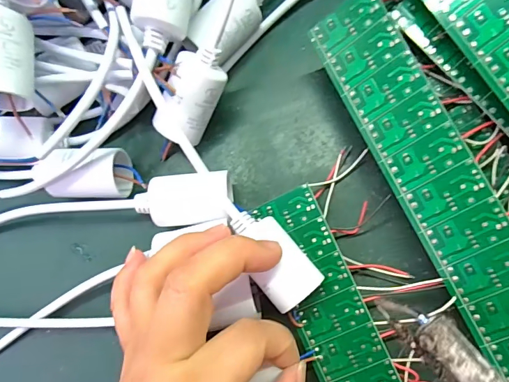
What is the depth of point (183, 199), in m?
0.212
